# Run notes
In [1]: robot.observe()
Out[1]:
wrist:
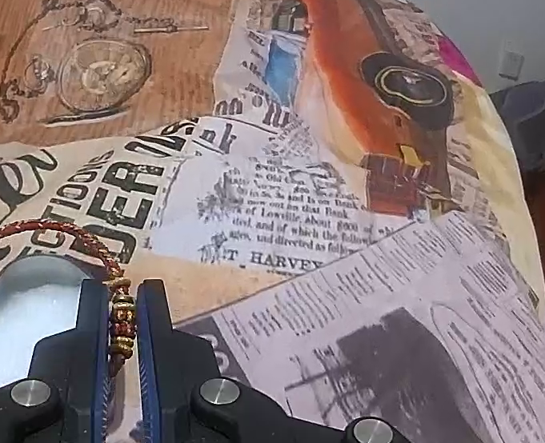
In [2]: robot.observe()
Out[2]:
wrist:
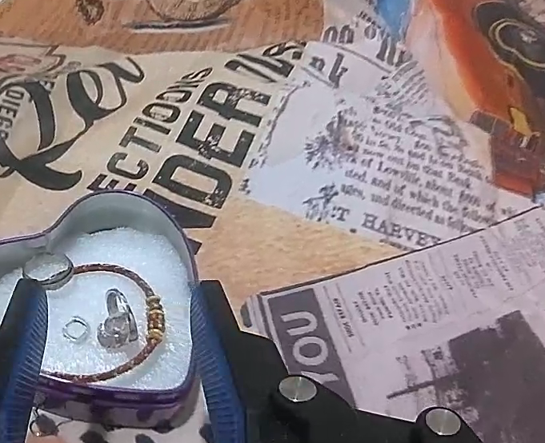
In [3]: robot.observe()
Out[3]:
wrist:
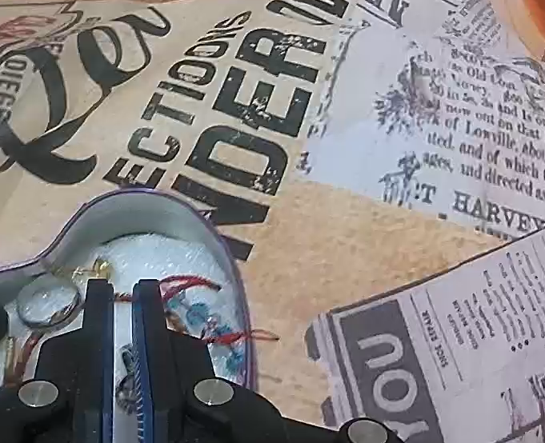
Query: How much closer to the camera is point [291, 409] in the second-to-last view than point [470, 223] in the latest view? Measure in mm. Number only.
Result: 118
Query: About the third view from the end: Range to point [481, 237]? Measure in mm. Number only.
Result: 370
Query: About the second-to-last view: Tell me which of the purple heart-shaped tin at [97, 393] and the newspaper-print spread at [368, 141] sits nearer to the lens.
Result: purple heart-shaped tin
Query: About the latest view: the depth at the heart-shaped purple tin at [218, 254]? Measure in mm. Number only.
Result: 155
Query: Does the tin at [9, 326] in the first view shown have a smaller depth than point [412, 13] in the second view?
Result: yes
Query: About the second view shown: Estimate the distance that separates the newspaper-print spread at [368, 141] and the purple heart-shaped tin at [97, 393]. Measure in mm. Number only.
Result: 220
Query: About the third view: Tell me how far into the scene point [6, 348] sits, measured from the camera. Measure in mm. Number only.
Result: 134
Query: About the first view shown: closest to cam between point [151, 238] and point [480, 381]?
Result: point [480, 381]
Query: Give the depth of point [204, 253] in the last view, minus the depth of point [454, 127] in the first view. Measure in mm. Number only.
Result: -486
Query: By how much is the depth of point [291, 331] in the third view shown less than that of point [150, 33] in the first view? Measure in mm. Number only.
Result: 452
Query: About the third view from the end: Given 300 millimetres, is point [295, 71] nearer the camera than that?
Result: no
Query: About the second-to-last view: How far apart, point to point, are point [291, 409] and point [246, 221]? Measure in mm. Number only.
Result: 183
